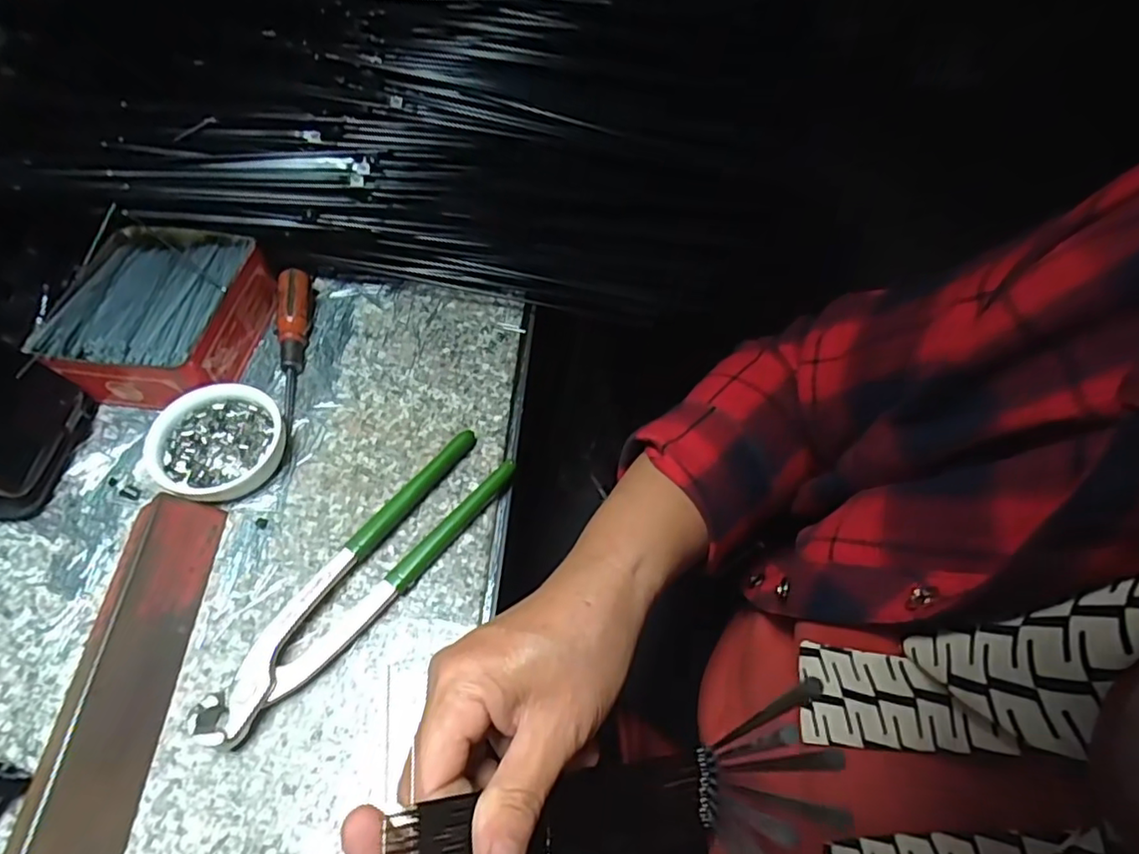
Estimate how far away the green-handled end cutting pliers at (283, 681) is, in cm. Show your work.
Opposite edges: (506, 460), (217, 749)
Actual size across the view ≈ 22.0 cm
Apparent size = sqrt((506 - 217)^2 + (749 - 460)^2) = 409 px
Focal length ≈ 600 px
Distance = focal length * actual size / apparent size = 600 * 22.0 / 409 = 32.3 cm
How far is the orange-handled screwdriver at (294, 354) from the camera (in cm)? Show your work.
Opposite edges: (294, 268), (287, 440)
Actual size across the view ≈ 11.6 cm
Apparent size = sqrt((294 - 287)^2 + (440 - 268)^2) = 172 px
Distance = focal length * actual size / apparent size = 600 * 11.6 / 172 = 40.5 cm
